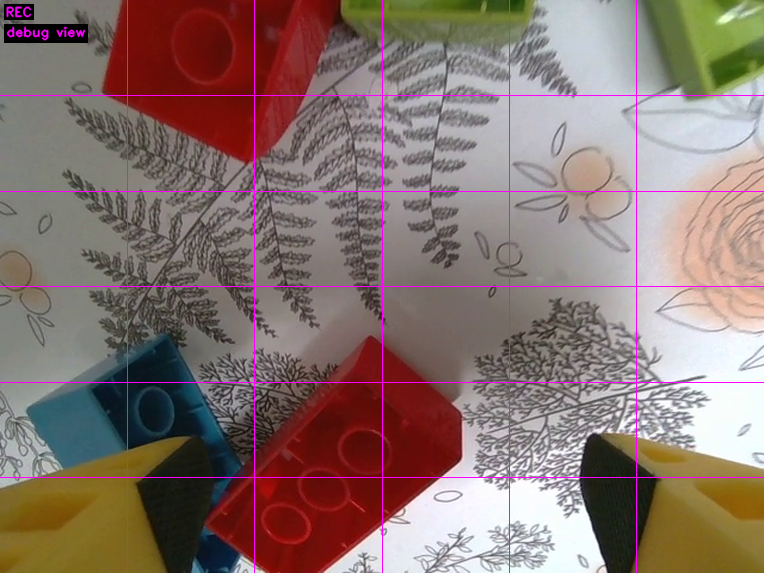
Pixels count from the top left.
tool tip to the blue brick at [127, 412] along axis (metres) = 0.017
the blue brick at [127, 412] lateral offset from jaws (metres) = left: 0.064
